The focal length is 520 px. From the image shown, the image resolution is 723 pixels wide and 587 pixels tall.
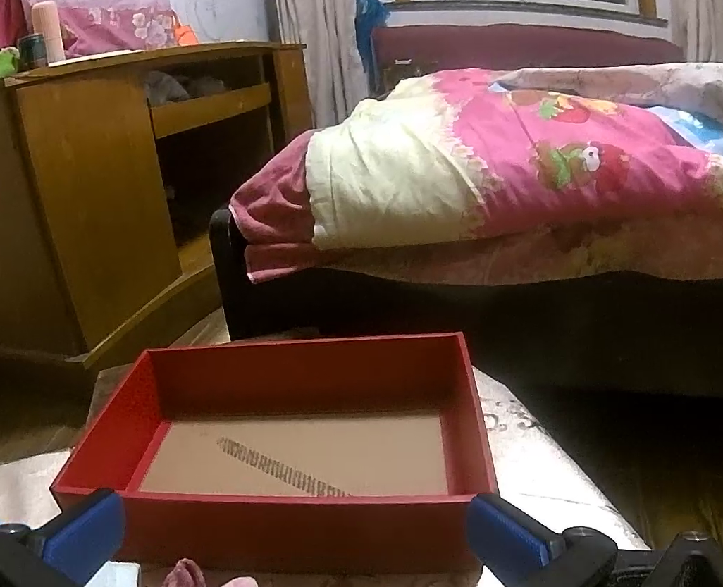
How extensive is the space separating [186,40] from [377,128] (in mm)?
1431

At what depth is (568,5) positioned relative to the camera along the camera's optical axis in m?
2.530

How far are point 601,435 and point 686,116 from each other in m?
0.501

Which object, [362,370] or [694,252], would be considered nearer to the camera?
[362,370]

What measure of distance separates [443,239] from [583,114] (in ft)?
0.773

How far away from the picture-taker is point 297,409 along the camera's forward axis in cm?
45.5

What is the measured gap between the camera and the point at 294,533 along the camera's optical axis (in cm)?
28.2

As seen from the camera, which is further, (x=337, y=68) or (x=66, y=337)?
(x=337, y=68)

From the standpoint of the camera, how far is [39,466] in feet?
1.278

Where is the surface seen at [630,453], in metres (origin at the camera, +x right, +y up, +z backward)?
(0.430, -0.231, -0.721)

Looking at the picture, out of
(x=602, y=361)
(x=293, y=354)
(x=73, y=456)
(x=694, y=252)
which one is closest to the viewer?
(x=73, y=456)

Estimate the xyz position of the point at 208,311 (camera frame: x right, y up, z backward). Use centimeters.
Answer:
(-36.8, -4.0, -123.8)

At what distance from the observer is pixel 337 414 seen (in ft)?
1.475

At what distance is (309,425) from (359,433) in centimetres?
4.5

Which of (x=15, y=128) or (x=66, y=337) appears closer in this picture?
(x=15, y=128)

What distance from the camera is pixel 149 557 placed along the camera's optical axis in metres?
0.304

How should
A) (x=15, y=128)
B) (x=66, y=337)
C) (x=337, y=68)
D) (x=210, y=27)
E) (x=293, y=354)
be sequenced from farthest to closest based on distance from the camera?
(x=337, y=68)
(x=210, y=27)
(x=66, y=337)
(x=15, y=128)
(x=293, y=354)

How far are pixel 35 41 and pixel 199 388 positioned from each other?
0.821 meters

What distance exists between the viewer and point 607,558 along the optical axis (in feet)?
0.248

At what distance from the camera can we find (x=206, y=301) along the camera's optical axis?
122.4cm

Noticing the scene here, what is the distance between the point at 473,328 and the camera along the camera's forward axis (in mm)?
592

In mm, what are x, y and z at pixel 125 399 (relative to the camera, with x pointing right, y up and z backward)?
(-195, -85, -397)

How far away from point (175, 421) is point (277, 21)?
9.294ft
